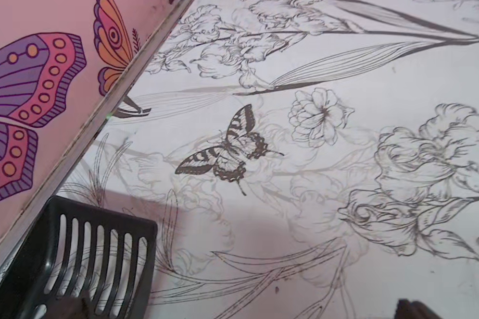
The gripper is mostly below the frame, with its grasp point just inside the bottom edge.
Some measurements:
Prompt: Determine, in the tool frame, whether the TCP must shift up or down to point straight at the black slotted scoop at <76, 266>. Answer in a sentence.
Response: In the gripper frame, pointing straight at the black slotted scoop at <76, 266> requires the gripper to move down.

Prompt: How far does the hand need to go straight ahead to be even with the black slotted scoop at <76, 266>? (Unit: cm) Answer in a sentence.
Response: Along the gripper's pointing direction, the black slotted scoop at <76, 266> lies ahead of the fingertips by 10.8 cm.

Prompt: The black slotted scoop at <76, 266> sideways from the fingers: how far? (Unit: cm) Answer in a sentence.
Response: The horizontal offset in the image from the tool tip to the black slotted scoop at <76, 266> is 12.3 cm to the left.

